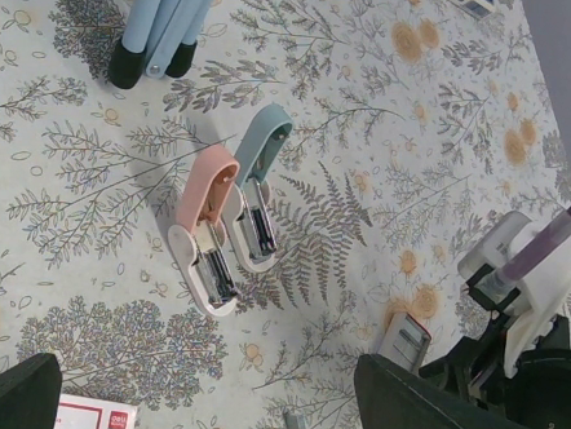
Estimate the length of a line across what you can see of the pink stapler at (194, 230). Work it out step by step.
Physical size ≈ 3.6 cm
Endpoints: (169, 230), (225, 230)
Apparent size = 225 - 169 = 56 px
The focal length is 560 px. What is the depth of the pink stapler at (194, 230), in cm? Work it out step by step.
Distance = focal length × physical size / apparent size = 560 × 3.6 / 56 = 36.0 cm
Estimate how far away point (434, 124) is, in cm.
52.1
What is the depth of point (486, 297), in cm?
27.3
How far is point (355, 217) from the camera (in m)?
0.447
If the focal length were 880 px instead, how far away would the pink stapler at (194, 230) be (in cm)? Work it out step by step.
Distance = focal length × physical size / apparent size = 880 × 3.6 / 56 = 56.6 cm
